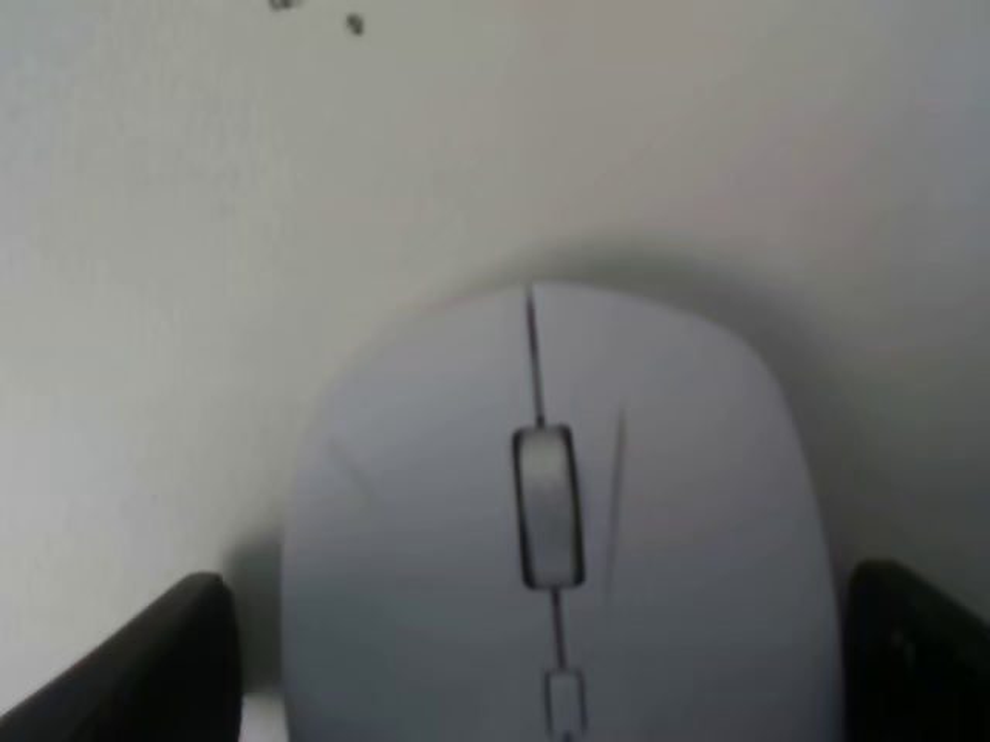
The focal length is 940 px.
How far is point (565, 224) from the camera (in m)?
0.115
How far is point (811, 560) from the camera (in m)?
0.099
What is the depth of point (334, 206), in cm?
11.5
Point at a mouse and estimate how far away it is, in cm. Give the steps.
Location: (554, 537)
Edge pixels: (288, 512), (817, 512)
Apparent span = 817 - 288 = 529 px
Actual span ~ 5.7 cm
Depth = focal length * actual span / apparent span = 940 * 5.7 / 529 = 10.1 cm
